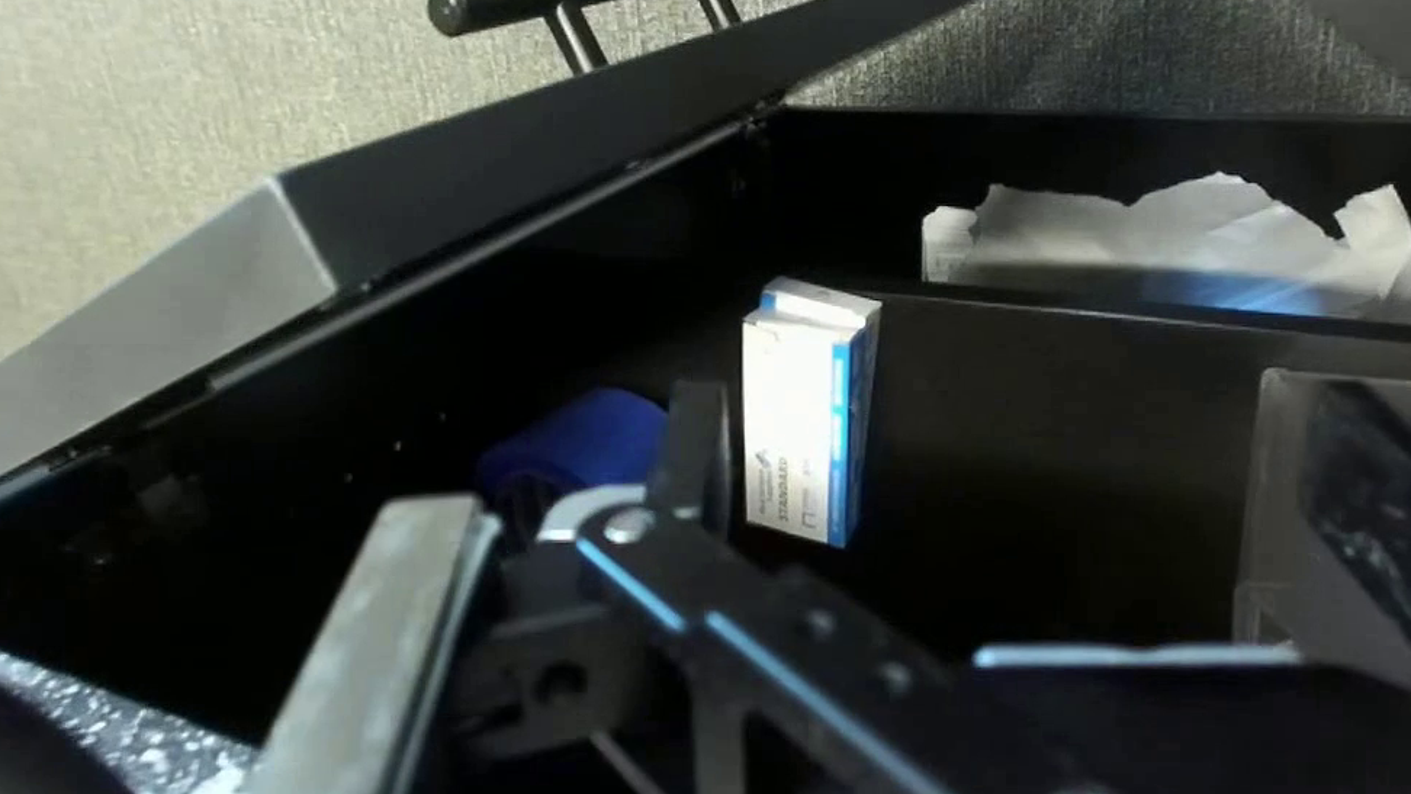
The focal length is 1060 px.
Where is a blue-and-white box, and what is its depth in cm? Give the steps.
Location: (793, 427)
Edge pixels: (789, 534), (815, 284)
Size in the image = √((815 − 789)² + (534 − 284)²) = 251 px
True size ≈ 13.1 cm
Distance = focal length × true size / size in the image = 1060 × 13.1 / 251 = 55.3 cm
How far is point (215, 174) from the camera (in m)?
1.445
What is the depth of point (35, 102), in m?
1.547
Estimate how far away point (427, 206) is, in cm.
17.6
